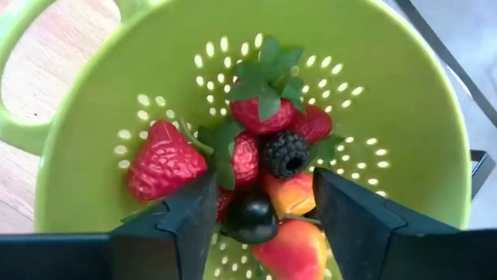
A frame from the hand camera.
1. If the dark berry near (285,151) were slid straight toward the strawberry near (169,163), would it move left or right across the image?
Left.
2. Shifting my gaze from the strawberry near (169,163) to the dark berry in this shot, do my eyes move left or right?
Right.
